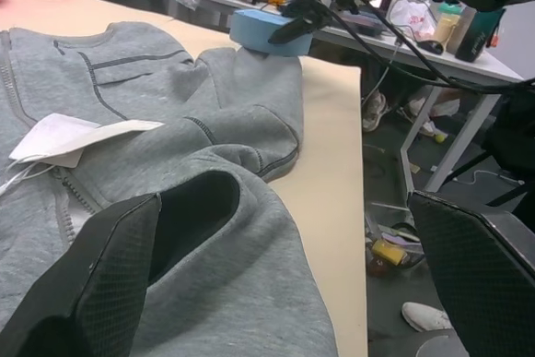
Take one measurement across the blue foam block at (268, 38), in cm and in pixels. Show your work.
Actual size ≈ 5.3 cm
Endpoints: (265, 52), (275, 15)
Size in the image = sqrt((275 - 265)^2 + (52 - 15)^2) = 38 px
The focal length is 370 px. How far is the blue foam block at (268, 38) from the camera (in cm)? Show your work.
Distance from the camera = focal length * actual size / size in the image = 370 * 5.3 / 38 = 51.6 cm
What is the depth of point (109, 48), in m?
0.426
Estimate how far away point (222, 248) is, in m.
0.191
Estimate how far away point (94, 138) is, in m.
0.252
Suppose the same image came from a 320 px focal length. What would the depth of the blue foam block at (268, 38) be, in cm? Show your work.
Distance from the camera = focal length * actual size / size in the image = 320 * 5.3 / 38 = 44.6 cm
